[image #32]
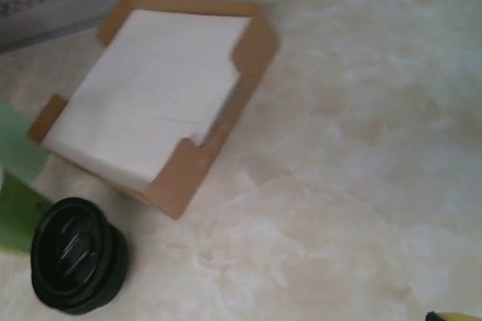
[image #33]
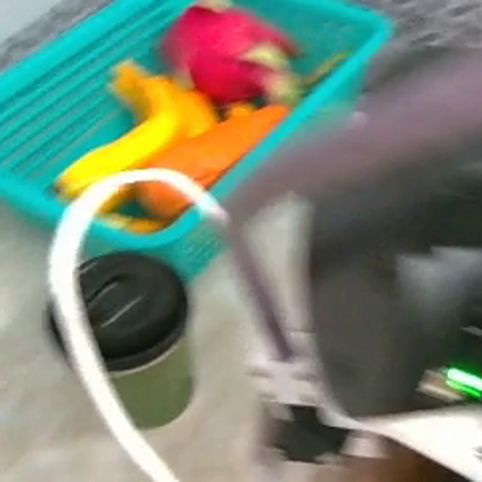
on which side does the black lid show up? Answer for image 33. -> left
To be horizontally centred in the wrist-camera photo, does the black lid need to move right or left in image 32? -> right
